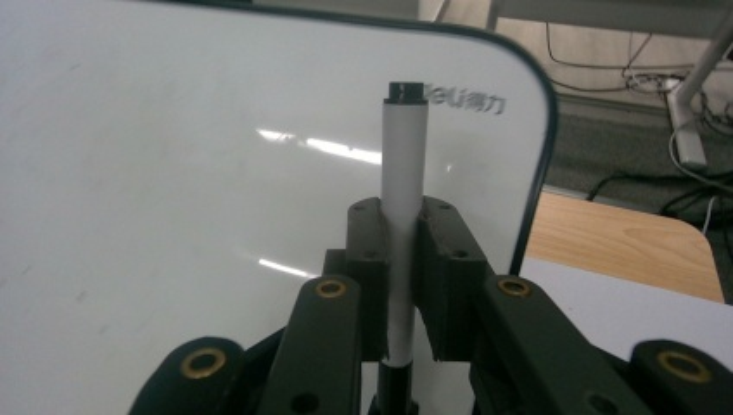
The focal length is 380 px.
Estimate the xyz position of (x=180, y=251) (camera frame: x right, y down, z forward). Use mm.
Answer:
(-76, 18, 153)

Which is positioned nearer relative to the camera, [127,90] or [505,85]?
[505,85]

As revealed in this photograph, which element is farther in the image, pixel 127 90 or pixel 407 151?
pixel 127 90

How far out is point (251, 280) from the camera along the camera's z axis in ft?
0.474

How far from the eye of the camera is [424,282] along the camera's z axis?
0.090 meters

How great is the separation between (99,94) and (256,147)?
3.31 inches

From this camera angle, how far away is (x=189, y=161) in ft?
0.501

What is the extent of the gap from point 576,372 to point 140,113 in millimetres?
177

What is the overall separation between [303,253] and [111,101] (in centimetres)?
11.2

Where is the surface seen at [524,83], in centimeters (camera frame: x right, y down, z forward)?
(5.0, -3.9, 11.8)

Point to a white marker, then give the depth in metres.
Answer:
[403,163], 0.091 metres

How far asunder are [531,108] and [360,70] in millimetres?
59

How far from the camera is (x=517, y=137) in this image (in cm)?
11.9

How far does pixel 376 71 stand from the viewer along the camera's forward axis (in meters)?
0.132

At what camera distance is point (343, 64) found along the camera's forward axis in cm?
13.5

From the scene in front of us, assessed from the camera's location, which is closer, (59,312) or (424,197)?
(424,197)

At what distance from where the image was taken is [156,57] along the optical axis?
15.7cm

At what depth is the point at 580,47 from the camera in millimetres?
1742
